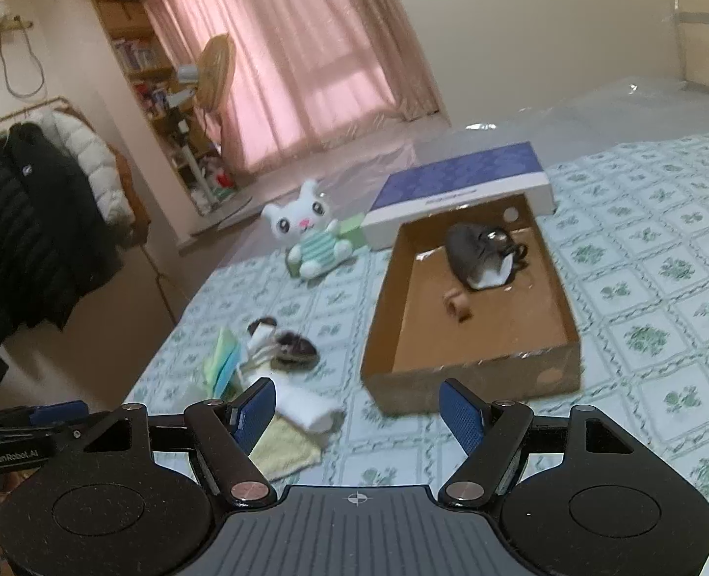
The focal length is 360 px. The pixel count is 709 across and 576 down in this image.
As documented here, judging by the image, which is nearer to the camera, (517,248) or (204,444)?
(204,444)

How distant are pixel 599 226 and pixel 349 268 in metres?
0.452

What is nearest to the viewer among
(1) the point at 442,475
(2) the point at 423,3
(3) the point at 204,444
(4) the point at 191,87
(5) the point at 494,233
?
(3) the point at 204,444

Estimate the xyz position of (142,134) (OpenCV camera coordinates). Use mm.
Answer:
(-1145, -836, 1626)

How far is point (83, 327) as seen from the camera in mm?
1269

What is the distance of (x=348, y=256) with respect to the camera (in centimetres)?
70.6

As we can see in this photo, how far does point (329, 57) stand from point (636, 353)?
2.159 m

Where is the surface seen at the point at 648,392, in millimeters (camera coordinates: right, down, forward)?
(270, 94, 248)

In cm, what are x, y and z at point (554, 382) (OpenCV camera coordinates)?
(18.4, 8.6, 29.5)

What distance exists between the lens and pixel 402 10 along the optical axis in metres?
1.146

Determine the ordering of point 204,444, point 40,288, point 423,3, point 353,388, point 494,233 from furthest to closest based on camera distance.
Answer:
point 423,3 → point 40,288 → point 494,233 → point 353,388 → point 204,444

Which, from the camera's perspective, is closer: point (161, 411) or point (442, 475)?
point (442, 475)

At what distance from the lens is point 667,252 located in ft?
1.174

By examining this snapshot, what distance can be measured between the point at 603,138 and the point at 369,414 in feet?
2.874

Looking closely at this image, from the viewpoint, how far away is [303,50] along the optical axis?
1844 mm

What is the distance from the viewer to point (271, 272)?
2.750 ft

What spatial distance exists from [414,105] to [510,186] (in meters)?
1.586

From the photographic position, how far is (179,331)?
2.519 feet

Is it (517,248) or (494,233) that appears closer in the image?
(517,248)

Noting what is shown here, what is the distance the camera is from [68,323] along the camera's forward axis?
120.9 centimetres

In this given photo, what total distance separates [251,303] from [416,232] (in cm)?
36.8

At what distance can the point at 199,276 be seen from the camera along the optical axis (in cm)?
188.3

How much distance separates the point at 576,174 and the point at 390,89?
1572 millimetres
